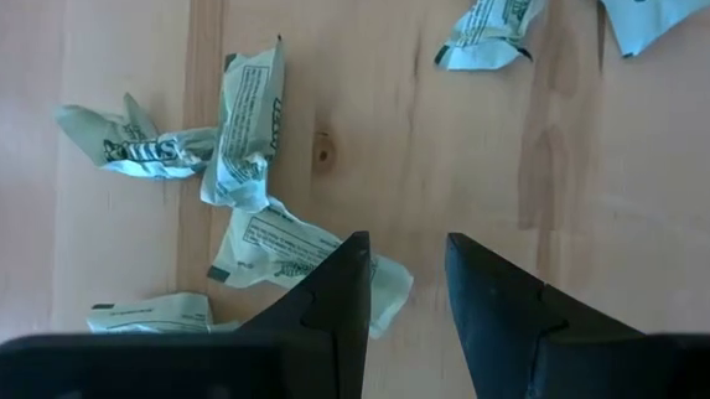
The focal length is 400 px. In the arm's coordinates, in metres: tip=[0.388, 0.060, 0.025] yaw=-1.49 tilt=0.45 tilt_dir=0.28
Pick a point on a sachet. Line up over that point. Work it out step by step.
Sachet: pixel (388, 290)
Spot straight below the gripper: (410, 245)
Offset right in the picture ≈ -0.006 m
Offset up in the picture ≈ -0.014 m
Picture right, in the arm's axes = (cos(yaw), sin(yaw)) = (cos(-1.49), sin(-1.49)) = (0.081, -0.997)
Picture up, in the arm's axes = (-sin(yaw), cos(yaw)) = (0.997, 0.081)
Move = offset right × picture right + offset up × picture up = -0.006 × (0.081, -0.997) + (-0.014) × (0.997, 0.081) = (-0.014, 0.005) m
New position = tip + move = (0.388, 0.060) + (-0.014, 0.005) = (0.374, 0.065) m
Length of the move = √((-0.014)² + 0.005²) = 0.015 m
Lined up before the move (within 0.02 m)? 0.015 < 0.02, so yes
